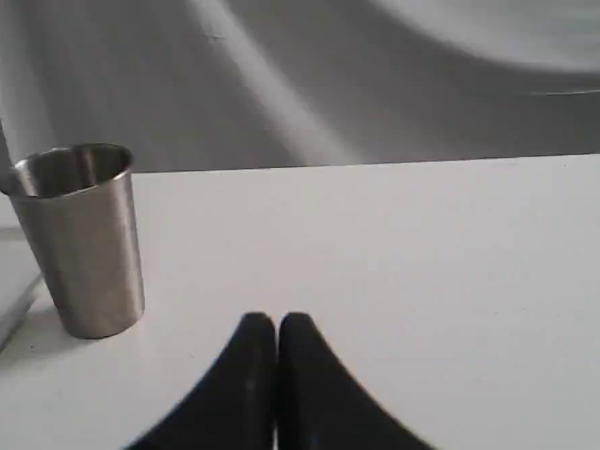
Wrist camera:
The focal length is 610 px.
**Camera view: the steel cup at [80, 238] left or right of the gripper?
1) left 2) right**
1

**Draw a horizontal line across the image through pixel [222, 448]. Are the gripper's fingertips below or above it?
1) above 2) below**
1

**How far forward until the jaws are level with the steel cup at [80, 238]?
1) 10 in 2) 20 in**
1

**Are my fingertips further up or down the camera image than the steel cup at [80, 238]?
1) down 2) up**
1

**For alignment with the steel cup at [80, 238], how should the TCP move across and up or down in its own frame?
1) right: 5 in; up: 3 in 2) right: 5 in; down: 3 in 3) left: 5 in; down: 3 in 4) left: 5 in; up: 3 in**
3

